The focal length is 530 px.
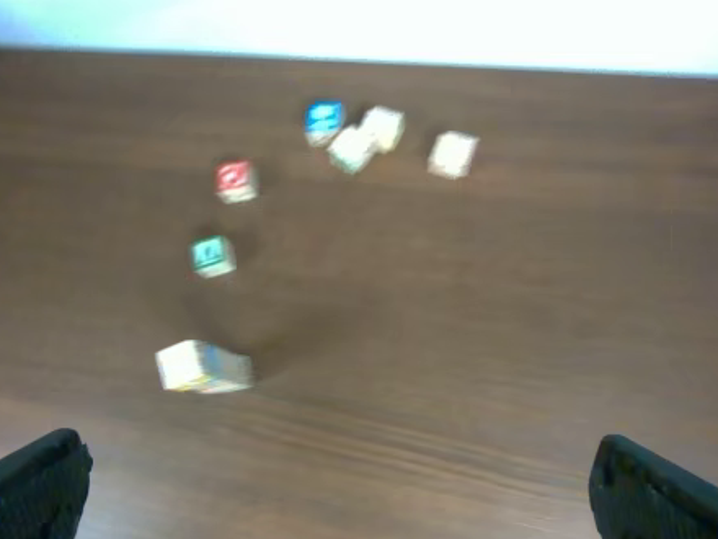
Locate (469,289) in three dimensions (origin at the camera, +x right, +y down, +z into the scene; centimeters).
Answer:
(10.5, 1.9, 51.6)

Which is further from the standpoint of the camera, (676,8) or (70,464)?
(676,8)

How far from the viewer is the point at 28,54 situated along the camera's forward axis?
670 mm

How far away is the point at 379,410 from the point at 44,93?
56.8cm

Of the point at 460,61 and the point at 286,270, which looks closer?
the point at 286,270

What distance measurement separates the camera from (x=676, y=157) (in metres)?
0.531

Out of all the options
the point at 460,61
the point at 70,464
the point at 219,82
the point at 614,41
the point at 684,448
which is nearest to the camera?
the point at 70,464

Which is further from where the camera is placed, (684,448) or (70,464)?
(684,448)

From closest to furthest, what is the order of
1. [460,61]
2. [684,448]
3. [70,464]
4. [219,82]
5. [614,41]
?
[70,464] → [684,448] → [614,41] → [460,61] → [219,82]

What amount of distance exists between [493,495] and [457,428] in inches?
2.44

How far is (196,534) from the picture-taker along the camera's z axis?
0.480 meters

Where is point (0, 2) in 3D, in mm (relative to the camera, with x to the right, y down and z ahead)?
(-420, -313, 595)

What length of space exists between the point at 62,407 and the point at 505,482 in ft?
1.434

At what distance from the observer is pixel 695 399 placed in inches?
18.42

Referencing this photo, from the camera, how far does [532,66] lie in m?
0.575

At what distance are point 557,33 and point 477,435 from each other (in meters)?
0.390

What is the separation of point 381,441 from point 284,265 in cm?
19.7

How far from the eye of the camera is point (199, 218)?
57.2 cm

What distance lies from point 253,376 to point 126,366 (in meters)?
0.137

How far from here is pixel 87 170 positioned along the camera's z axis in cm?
60.7

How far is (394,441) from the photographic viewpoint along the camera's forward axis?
0.484m

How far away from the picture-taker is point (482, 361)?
49.6 centimetres

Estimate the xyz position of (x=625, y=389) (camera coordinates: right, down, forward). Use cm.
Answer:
(23.5, 10.6, 47.6)
